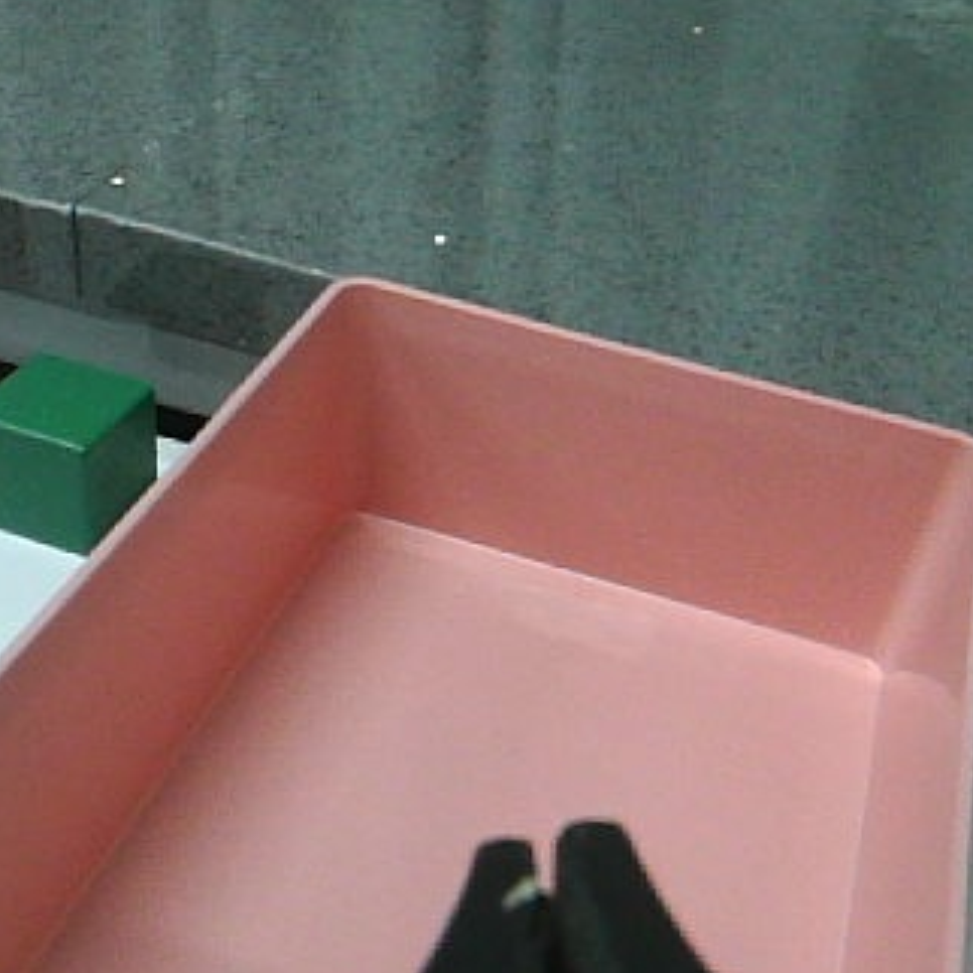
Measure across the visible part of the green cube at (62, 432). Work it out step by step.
Real span ≈ 6.7 cm
Edge pixels: (33, 537), (83, 362)
Span in the image = √((83 - 33)² + (537 - 362)²) = 182 px
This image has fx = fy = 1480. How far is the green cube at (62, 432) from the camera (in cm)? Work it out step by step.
Distance = focal length × real span / span in the image = 1480 × 6.7 / 182 = 54.5 cm
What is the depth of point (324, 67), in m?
0.702
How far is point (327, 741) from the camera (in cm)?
48.7
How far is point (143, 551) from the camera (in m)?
0.418
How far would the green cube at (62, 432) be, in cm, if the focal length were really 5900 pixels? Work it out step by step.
Distance = focal length × real span / span in the image = 5900 × 6.7 / 182 = 217.2 cm
